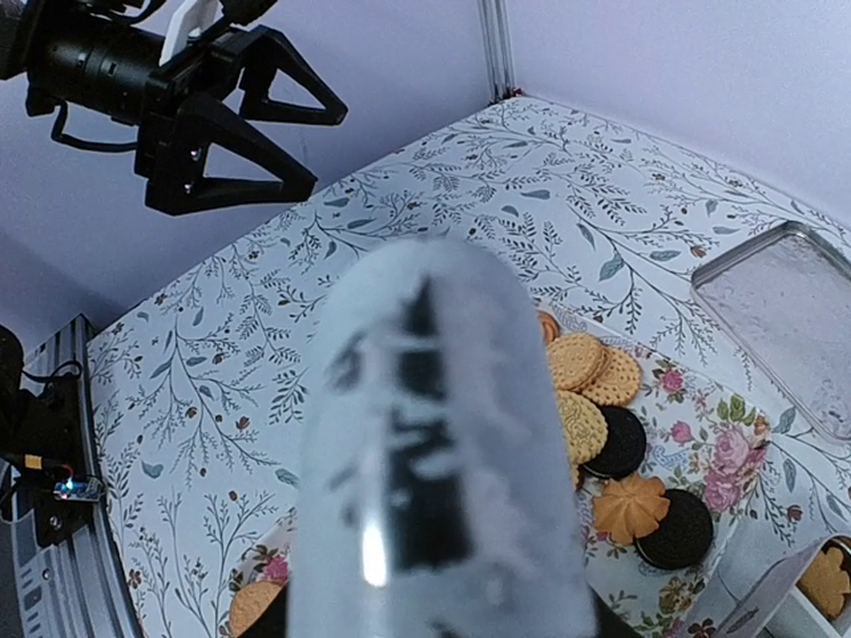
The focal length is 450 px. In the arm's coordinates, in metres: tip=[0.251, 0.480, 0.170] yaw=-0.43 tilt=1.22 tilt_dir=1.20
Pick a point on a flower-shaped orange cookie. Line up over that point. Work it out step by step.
Flower-shaped orange cookie: pixel (630, 508)
Spot straight below the gripper: (487, 617)
Gap right in the image ≈ 0.082 m
Gap up in the image ≈ 0.044 m
Image right, in the arm's axes = (cos(yaw), sin(yaw)) = (cos(-0.43), sin(-0.43)) = (0.909, -0.417)
Image up, in the arm's axes = (-sin(yaw), cos(yaw)) = (0.417, 0.909)
Move = gap right · image right + gap up · image up = 0.082 · (0.909, -0.417) + 0.044 · (0.417, 0.909) = (0.093, 0.006) m
Goal = tip + move = (0.251, 0.480) + (0.093, 0.006) = (0.344, 0.486) m
Length of the move = √(0.093² + 0.006²) = 0.093 m
Lined up to begin with (within 0.02 m)? 0.093 ≥ 0.02, so no
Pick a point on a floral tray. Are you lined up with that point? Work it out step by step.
Floral tray: pixel (708, 437)
Spot straight below the gripper: (487, 617)
Gap right in the image ≈ 0.150 m
Gap up in the image ≈ 0.084 m
Image right, in the arm's axes = (cos(yaw), sin(yaw)) = (cos(-0.43), sin(-0.43)) = (0.909, -0.417)
Image up, in the arm's axes = (-sin(yaw), cos(yaw)) = (0.417, 0.909)
Move = gap right · image right + gap up · image up = 0.150 · (0.909, -0.417) + 0.084 · (0.417, 0.909) = (0.171, 0.014) m
Goal = tip + move = (0.251, 0.480) + (0.171, 0.014) = (0.422, 0.494) m
Length of the move = √(0.171² + 0.014²) = 0.172 m
Lined up (within 0.02 m)? 0.172 ≥ 0.02, so no
